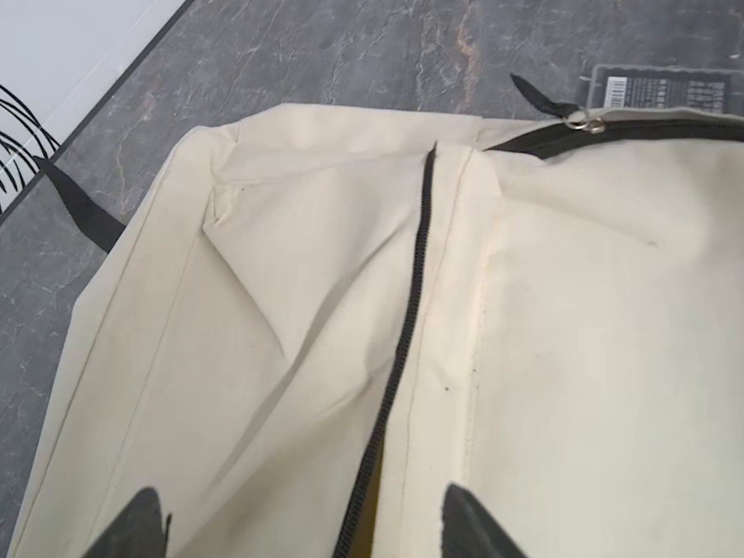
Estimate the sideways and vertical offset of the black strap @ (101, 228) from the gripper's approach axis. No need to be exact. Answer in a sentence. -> In gripper coordinates, pointing the fingers straight at the black strap @ (101, 228) calls for a shift of 17 centimetres to the left and 9 centimetres down.
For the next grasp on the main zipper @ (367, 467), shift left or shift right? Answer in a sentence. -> In this image, the main zipper @ (367, 467) sits on the gripper's right.
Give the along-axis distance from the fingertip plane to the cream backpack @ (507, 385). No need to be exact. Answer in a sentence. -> Depth-wise, along the approach, the cream backpack @ (507, 385) lies in front of the fingers by 10 centimetres.
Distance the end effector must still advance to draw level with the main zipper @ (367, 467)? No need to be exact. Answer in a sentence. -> Along the tool axis, the main zipper @ (367, 467) sits beyond the tool tip by 7 centimetres.
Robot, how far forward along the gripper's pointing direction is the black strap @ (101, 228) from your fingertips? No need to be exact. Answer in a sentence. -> Ignoring sideways offset, the black strap @ (101, 228) is ahead of the fingertips along the approach axis by 30 centimetres.
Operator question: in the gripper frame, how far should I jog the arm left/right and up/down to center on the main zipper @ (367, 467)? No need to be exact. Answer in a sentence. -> To line the gripper up with the main zipper @ (367, 467) in its own frame, it should move 2 centimetres to the right and 7 centimetres down.
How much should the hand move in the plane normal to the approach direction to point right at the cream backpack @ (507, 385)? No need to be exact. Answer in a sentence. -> In the gripper's own frame, pointing the fingers straight at the cream backpack @ (507, 385) calls for a shift of 9 centimetres to the right and 6 centimetres down.
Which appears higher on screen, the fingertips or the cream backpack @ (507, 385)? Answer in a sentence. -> The cream backpack @ (507, 385) is higher in the photo.
